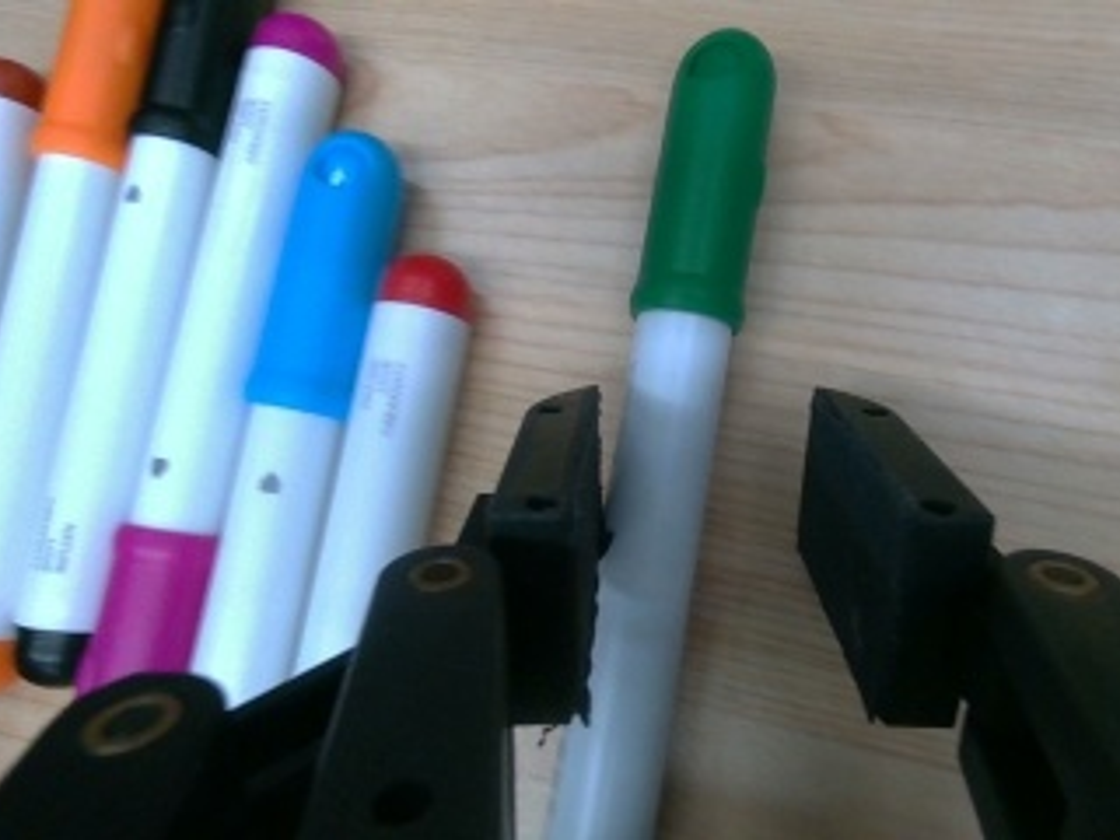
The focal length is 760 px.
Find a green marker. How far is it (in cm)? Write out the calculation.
Location: (708, 180)
Endpoints: (622, 431), (711, 445)
Span in pixels = √((711 − 622)² + (445 − 431)²) = 90 px
Actual span ≈ 1.3 cm
Depth = focal length × actual span / span in pixels = 760 × 1.3 / 90 = 11.0 cm
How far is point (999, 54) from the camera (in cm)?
12.3
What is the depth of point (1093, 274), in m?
0.115
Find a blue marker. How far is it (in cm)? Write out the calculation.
Location: (348, 201)
Endpoints: (248, 407), (340, 430)
Span in pixels = √((340 − 248)² + (430 − 407)²) = 95 px
Actual span ≈ 1.4 cm
Depth = focal length × actual span / span in pixels = 760 × 1.4 / 95 = 11.2 cm
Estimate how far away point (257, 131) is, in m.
0.125
